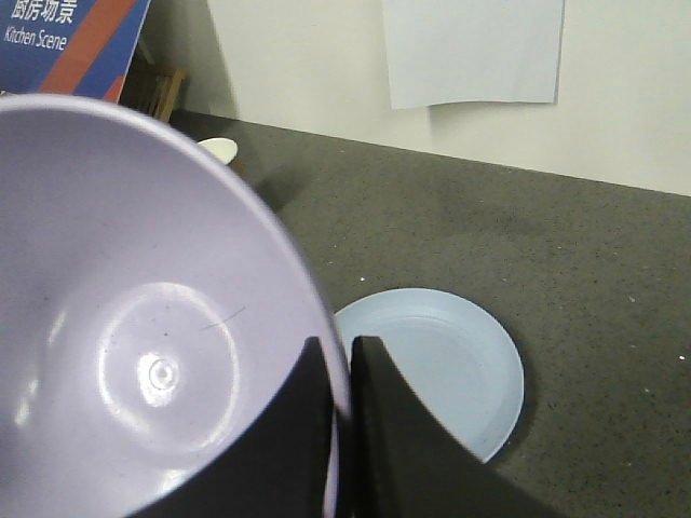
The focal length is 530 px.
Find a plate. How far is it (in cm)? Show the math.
Position in the image: (455, 355)
Endpoints: (367, 296), (519, 413)
Span in pixels = sqrt((519 - 367)**2 + (413 - 296)**2) = 192 px
Actual span ~ 20.4 cm
Distance from the camera = focal length * actual span / span in pixels = 530 * 20.4 / 192 = 56.3 cm
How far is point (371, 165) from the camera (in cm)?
86.2
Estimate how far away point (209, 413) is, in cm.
16.1
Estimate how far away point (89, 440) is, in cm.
16.1
